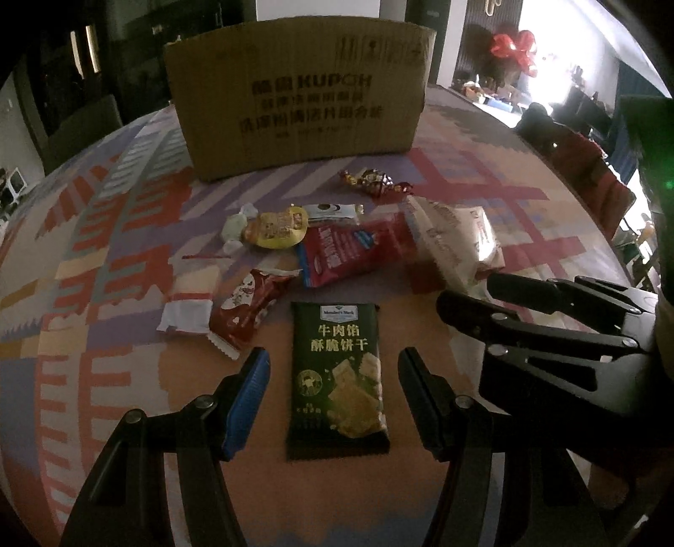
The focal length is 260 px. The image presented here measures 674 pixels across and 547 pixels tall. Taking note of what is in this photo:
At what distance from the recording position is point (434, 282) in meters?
0.171

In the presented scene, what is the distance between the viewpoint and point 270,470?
108 millimetres

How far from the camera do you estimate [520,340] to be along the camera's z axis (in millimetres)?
76

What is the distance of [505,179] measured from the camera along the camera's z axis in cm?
25.4

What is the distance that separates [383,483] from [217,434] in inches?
3.71

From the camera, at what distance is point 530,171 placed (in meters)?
0.281

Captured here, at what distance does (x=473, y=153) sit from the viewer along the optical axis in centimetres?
28.1

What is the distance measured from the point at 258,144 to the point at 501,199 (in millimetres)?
257

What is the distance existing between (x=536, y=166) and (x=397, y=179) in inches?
11.62

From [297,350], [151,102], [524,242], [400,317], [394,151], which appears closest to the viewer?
[297,350]

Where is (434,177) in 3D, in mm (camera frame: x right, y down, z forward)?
(104, -113, 238)

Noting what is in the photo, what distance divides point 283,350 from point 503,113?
8.831 ft

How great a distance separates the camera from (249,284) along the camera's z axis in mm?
145

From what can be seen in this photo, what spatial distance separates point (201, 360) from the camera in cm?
13.8

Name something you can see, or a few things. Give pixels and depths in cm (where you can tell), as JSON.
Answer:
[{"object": "red-draped seat", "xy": [590, 168]}, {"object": "red-brown wrapper", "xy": [249, 305], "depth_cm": 13.7}, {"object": "red pouch", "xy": [346, 253], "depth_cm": 15.7}, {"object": "brown cardboard box", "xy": [299, 97], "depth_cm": 17.5}, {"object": "yellow cup", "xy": [276, 230], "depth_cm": 17.1}, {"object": "dark green biscuit packet", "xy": [337, 381], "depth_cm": 12.5}]

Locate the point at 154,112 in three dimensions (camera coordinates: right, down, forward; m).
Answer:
(-0.442, -0.427, 0.411)

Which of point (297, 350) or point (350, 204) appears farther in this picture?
point (350, 204)

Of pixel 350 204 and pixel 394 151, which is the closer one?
pixel 350 204
